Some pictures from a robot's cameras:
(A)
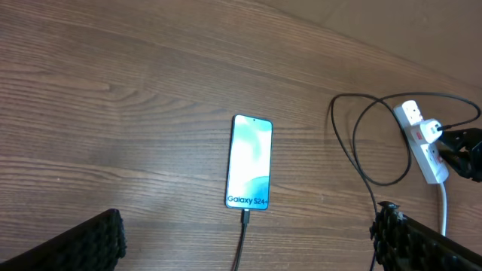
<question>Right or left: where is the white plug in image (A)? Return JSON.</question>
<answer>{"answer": "right"}</answer>
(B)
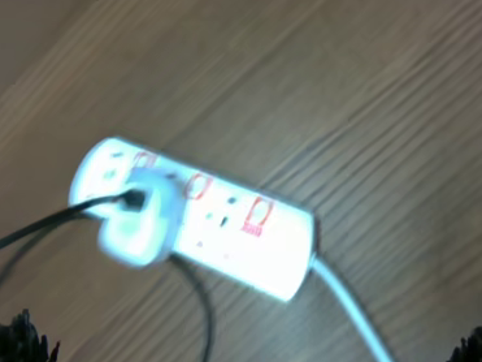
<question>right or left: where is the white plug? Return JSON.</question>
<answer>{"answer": "left"}</answer>
